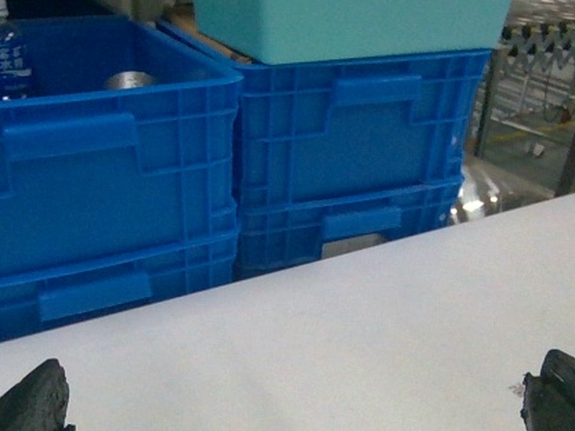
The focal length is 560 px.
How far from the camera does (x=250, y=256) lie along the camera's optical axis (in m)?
0.65

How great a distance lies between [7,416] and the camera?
0.254ft

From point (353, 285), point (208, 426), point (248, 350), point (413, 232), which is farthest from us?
point (413, 232)

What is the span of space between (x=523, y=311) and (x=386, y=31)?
31.5 cm

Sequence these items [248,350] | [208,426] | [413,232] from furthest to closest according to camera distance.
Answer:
[413,232]
[248,350]
[208,426]

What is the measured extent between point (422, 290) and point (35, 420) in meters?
0.54

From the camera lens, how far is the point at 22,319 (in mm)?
503

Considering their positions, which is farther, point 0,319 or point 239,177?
point 239,177

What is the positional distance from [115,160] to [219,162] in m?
0.10

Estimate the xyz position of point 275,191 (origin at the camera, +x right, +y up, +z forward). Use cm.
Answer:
(-1.4, 2.6, 62.3)

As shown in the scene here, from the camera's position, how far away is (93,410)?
16.39 inches

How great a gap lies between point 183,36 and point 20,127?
33.6cm

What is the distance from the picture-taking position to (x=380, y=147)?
662 millimetres

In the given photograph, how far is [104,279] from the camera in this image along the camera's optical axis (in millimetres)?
521

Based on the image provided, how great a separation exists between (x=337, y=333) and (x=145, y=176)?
228 millimetres

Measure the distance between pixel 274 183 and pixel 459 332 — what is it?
24.6cm

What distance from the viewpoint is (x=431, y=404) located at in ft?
1.44

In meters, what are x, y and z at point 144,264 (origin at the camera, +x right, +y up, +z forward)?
(-0.140, -0.048, 0.538)

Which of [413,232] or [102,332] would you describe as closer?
[102,332]

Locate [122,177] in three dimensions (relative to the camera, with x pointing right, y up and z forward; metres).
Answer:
(-0.147, 0.034, 0.492)

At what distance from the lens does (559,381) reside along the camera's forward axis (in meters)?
0.10

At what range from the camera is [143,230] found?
0.53 m
